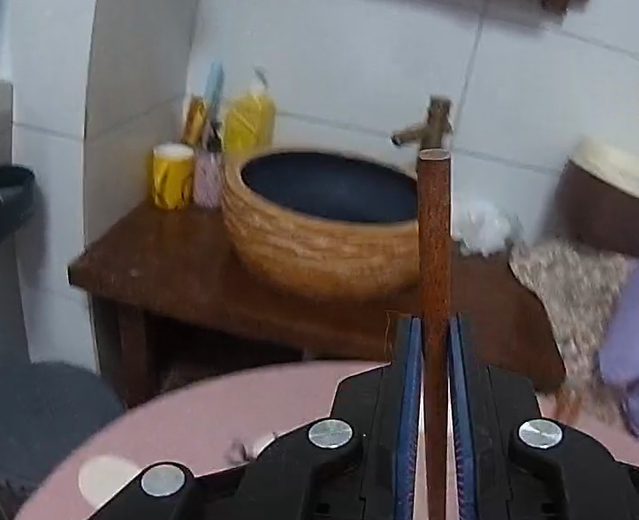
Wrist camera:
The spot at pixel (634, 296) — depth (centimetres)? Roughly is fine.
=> 74 centimetres
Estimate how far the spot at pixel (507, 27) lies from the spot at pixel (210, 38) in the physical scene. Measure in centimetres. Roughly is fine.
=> 62 centimetres
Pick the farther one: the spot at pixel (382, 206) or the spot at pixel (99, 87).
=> The spot at pixel (382, 206)
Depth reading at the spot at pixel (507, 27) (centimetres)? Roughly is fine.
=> 96 centimetres
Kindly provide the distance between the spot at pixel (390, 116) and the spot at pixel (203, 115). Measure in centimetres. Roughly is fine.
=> 39 centimetres
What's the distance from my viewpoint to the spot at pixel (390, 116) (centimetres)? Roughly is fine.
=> 108 centimetres
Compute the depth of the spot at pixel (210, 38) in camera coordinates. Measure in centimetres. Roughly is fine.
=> 107 centimetres
